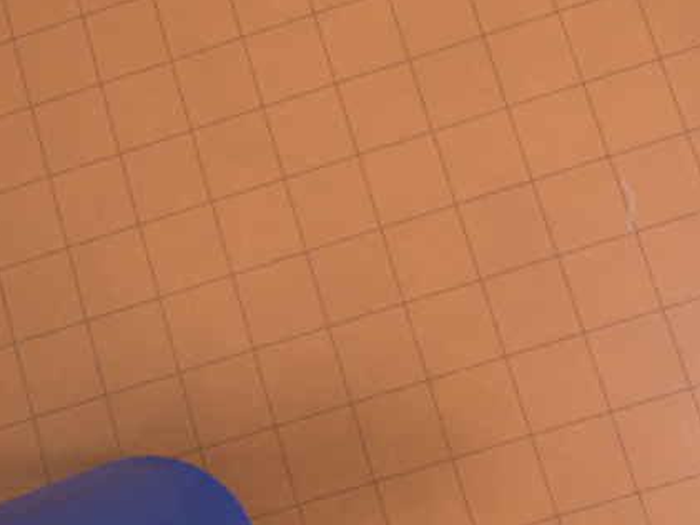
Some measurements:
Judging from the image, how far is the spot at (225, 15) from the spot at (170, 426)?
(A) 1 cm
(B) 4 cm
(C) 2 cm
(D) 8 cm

D

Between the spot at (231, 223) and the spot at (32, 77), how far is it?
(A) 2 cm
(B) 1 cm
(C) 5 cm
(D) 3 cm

C

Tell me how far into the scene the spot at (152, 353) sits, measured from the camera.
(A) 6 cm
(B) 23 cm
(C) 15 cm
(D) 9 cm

C

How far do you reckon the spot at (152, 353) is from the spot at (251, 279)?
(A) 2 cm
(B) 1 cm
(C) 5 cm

A

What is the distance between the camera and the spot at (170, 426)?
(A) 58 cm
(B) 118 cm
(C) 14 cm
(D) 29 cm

C

